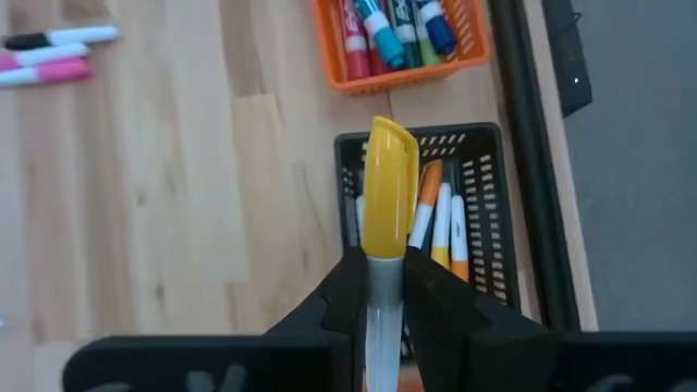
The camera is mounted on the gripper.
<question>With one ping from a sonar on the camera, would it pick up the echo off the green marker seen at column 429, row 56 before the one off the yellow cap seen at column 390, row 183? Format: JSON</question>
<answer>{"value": "no"}</answer>
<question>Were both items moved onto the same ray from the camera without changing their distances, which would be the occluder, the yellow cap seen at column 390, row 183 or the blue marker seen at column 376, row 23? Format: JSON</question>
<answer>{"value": "the yellow cap"}</answer>
